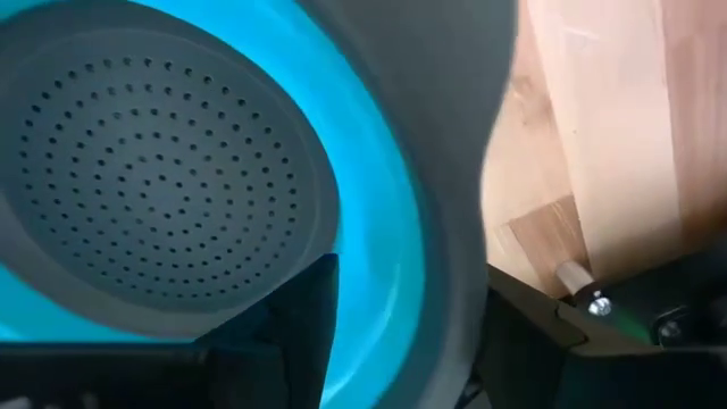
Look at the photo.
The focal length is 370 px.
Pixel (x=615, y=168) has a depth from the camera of 0.157 metres.
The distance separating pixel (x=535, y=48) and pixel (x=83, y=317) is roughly 0.216 metres.
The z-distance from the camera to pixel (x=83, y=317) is 0.161 metres.
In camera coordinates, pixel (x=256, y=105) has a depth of 0.132 metres.
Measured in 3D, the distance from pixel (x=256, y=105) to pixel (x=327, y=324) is 0.084 metres.
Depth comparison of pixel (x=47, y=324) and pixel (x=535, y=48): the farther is pixel (x=47, y=324).
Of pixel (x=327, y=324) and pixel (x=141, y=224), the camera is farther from pixel (x=141, y=224).
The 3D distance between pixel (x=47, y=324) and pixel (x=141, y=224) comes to 0.060 metres.
